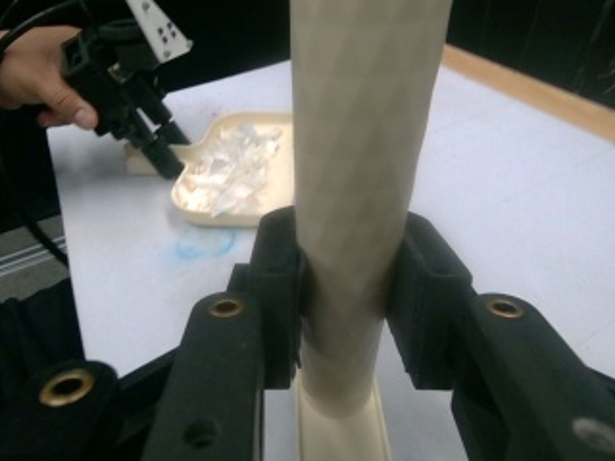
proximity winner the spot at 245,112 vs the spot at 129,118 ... the spot at 129,118
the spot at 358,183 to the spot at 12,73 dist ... 14.6 inches
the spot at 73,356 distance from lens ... 14.3 inches
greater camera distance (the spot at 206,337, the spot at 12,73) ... the spot at 12,73
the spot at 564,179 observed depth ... 14.7 inches
